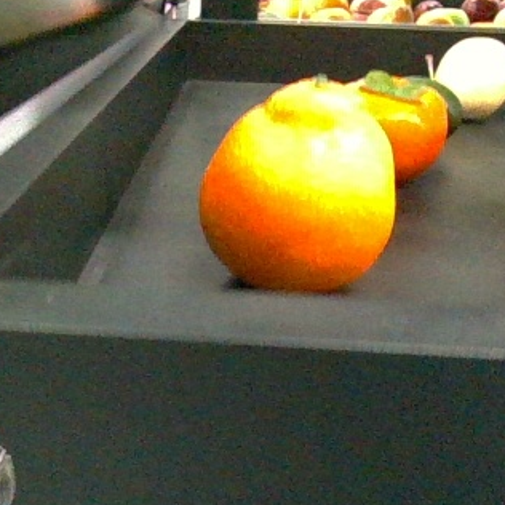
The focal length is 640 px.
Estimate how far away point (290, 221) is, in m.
0.253
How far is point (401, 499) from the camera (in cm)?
17.8
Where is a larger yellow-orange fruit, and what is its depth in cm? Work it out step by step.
Pixel: (296, 197)
Opposite edges: (202, 185), (393, 185)
Span in the image = 393 - 202 = 191 px
Real span: about 8.1 cm
Depth = focal length * real span / span in the image = 640 * 8.1 / 191 = 27.1 cm
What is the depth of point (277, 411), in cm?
16.8
